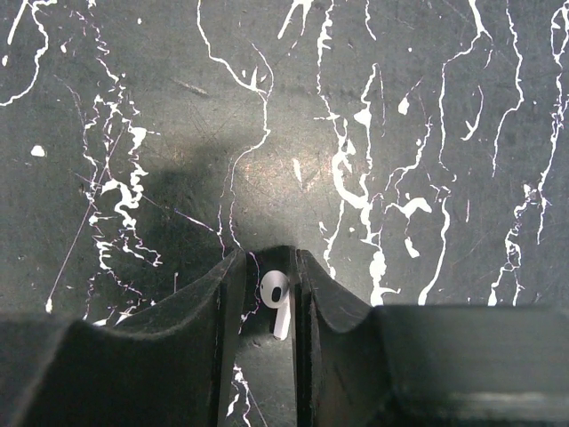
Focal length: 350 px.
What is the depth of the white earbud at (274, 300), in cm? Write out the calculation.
Real span ≈ 3.2 cm
Endpoints: (273, 270), (277, 338)
Span in the image = sqrt((277 - 273)^2 + (338 - 270)^2) = 68 px
Distance = focal length * real span / span in the image = 350 * 3.2 / 68 = 16.5 cm
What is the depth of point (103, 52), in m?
0.13
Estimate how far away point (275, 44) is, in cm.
14.8
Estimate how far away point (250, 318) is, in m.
0.16
